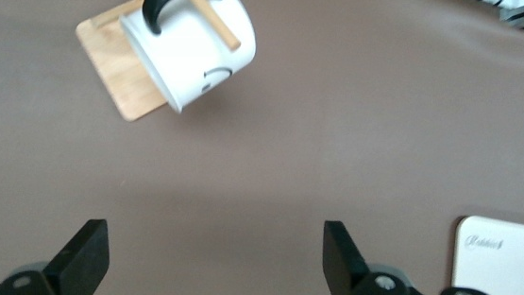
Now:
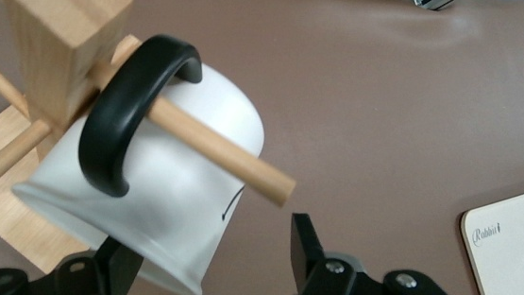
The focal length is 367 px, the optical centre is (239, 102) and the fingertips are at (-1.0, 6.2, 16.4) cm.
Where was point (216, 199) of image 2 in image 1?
[205, 58]
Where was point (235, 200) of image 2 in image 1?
[220, 73]
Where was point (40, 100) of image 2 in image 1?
out of view
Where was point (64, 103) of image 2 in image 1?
out of view
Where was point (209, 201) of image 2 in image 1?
[199, 57]
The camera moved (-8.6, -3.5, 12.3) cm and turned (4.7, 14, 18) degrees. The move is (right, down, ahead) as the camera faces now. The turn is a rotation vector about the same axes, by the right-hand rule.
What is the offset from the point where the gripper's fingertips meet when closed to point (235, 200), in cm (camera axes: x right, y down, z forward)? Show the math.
In image 1: (220, 73)
Lens distortion: small
Without the rotation = (220, 73) rotated by (-4.7, -14, -18) degrees = (125, 124)
Parallax in x = 125 − 235 = -110 px
Pixels from centre = 125 − 239 = -114 px
Depth = (focal length × move right − pixels from centre × move ahead) ÷ parallax = (367 × (-8.6) − (-114) × 12.3) ÷ (-110) = (-3156.2 − (-1402.2)) ÷ (-110) = -1754 ÷ (-110) = 15.9 cm
Right of the camera = (x − centre x) × depth ÷ focal length = (235 − 239) × 15.9 ÷ 367 = -0.2 cm
Down from the camera = (y − centre y) × depth ÷ focal length = (200 − 102) × 15.9 ÷ 367 = 4.2 cm
Offset = (right, down, depth) − fingertips = (-0.2, 4.2, 15.9) − (-1.0, 6.2, 16.4) = (0.8, -2.0, -0.5) cm
Would closing now pinch that exact spot? no
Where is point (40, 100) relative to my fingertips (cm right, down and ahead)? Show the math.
In image 1: out of view, so can't triangulate
Estimated depth ≈ 16.2 cm
Right of the camera = (x − centre x) × depth ÷ focal length = (40 − 239) × 16.2 ÷ 367 = -8.8 cm
Down from the camera = (y − centre y) × depth ÷ focal length = (100 − 102) × 16.2 ÷ 367 = -0.1 cm
Offset = (right, down, depth) − fingertips = (-8.8, -0.1, 16.2) − (-1.0, 6.2, 16.4) = (-7.8, -6.3, -0.2) cm
Would closing now pinch that exact spot? no
